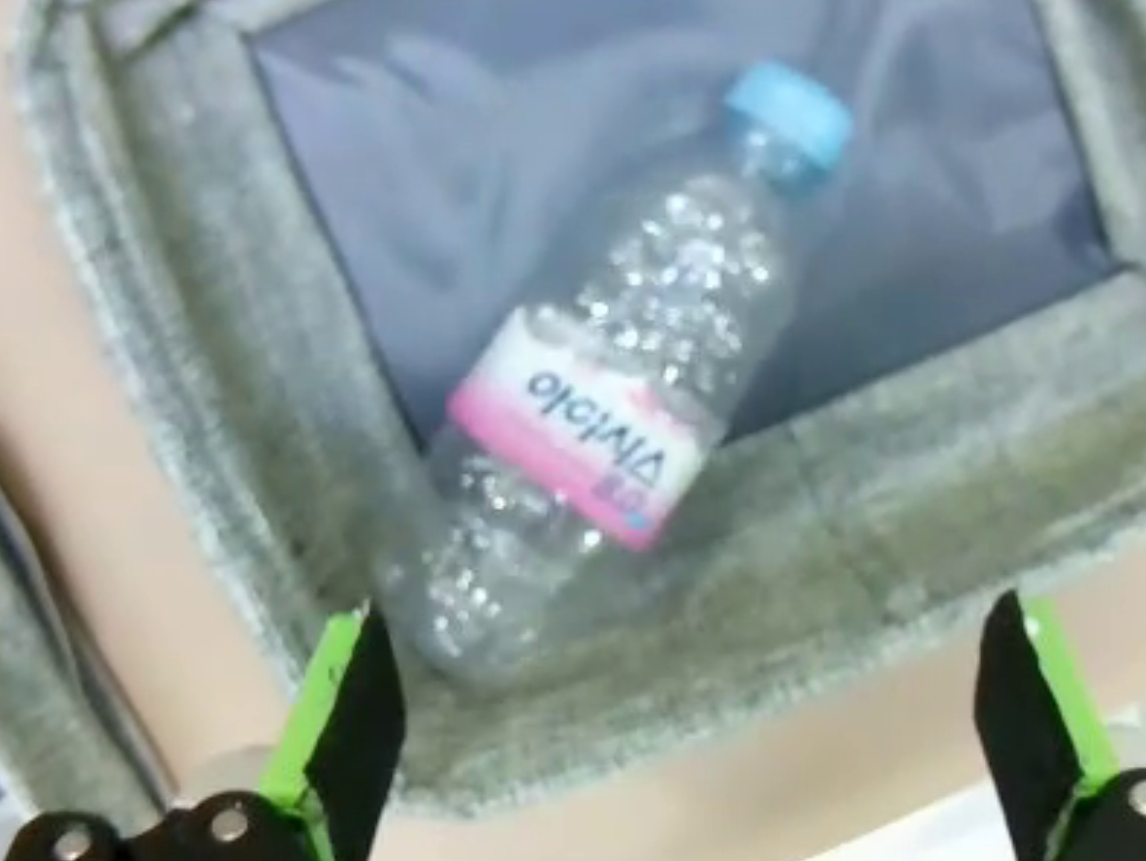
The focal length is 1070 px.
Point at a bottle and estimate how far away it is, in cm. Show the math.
Position in the image: (597, 402)
Opposite edges: (474, 681), (751, 69)
Apparent span = √((751 − 474)² + (681 − 69)²) = 672 px
Physical span ≈ 16.7 cm
Depth = focal length × physical span ÷ apparent span = 1070 × 16.7 ÷ 672 = 26.6 cm
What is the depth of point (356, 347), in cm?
28.5
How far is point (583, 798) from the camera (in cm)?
33.0
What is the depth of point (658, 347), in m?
0.25
